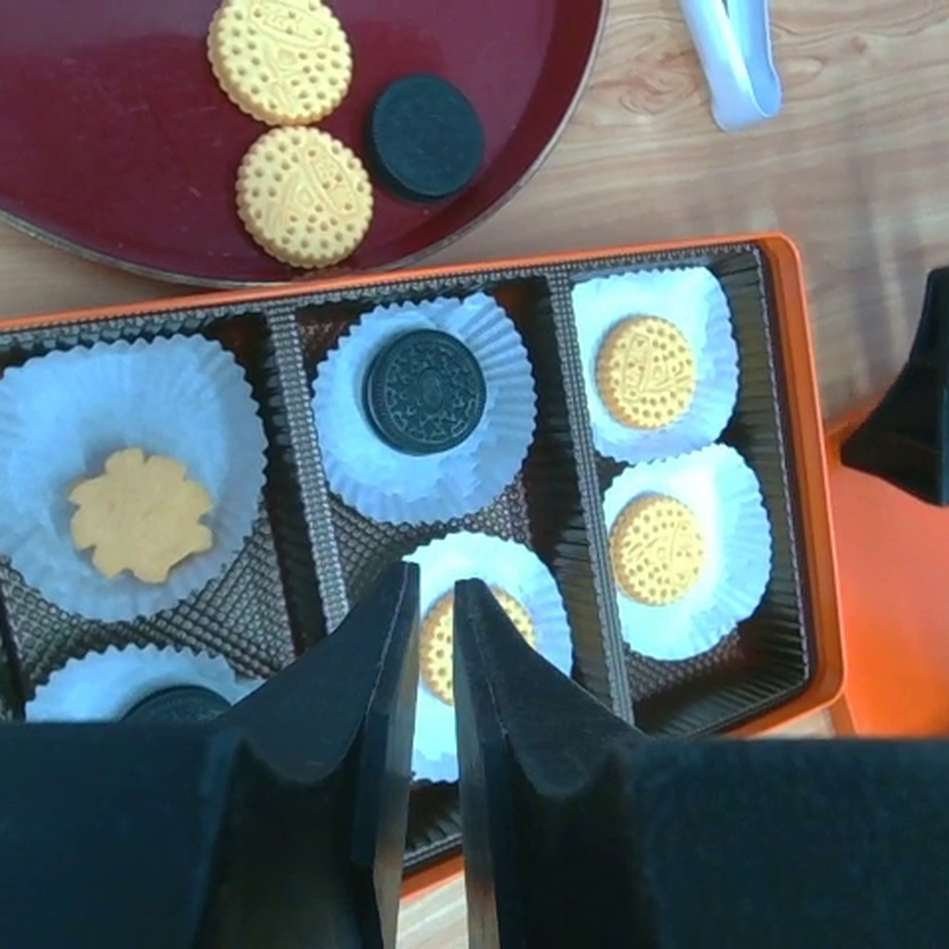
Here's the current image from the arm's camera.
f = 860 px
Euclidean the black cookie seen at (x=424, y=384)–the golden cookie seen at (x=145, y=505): 10.7 centimeters
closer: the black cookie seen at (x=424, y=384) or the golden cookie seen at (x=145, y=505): the golden cookie
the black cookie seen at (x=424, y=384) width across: 4.6 centimeters
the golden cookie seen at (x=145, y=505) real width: 3.9 centimeters
